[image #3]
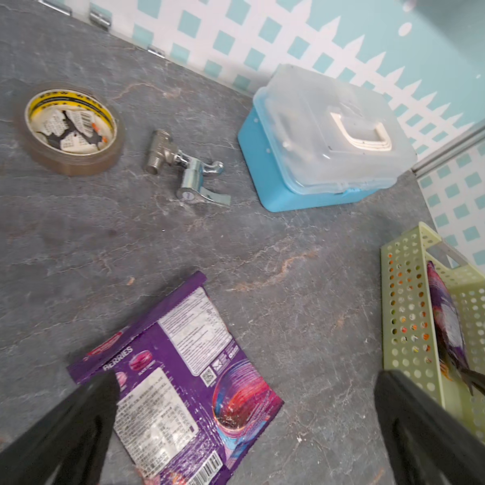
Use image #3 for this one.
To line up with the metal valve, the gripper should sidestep left.
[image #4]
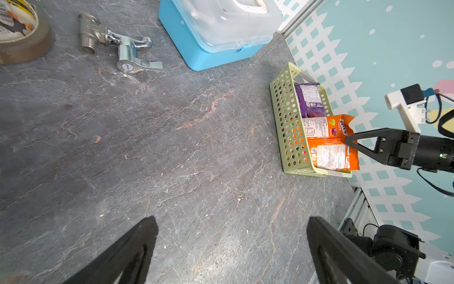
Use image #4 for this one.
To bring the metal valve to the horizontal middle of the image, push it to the right.
